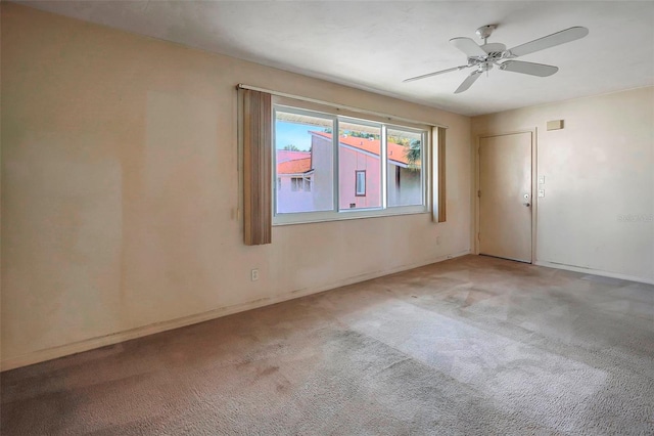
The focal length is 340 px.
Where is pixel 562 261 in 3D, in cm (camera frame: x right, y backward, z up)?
(346, -502, -64)

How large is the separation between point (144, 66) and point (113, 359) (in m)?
2.28

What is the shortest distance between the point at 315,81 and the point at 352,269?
229 centimetres

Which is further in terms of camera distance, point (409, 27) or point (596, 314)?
point (596, 314)

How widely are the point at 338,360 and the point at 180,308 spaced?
59.9 inches

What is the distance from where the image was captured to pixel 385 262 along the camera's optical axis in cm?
475

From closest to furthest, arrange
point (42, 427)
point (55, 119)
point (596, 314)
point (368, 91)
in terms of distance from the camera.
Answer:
point (42, 427) → point (55, 119) → point (596, 314) → point (368, 91)

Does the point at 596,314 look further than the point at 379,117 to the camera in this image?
No

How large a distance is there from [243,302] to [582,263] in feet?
15.3

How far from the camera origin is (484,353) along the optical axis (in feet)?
8.21

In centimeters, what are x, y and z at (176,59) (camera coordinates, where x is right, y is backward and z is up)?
(-130, -294, 136)

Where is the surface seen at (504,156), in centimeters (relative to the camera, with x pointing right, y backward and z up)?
(292, -562, 102)

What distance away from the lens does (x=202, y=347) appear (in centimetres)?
263

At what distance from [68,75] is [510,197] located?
19.1 ft

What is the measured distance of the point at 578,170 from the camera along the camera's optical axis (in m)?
4.80

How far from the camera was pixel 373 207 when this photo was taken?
468 centimetres

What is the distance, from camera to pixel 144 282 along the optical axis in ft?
9.27

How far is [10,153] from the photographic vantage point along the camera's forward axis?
7.51 ft

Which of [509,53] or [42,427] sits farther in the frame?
[509,53]

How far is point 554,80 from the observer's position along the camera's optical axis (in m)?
3.96

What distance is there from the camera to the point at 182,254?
3006 millimetres

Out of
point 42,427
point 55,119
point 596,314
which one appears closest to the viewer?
point 42,427

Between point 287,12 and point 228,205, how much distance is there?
1.71 meters
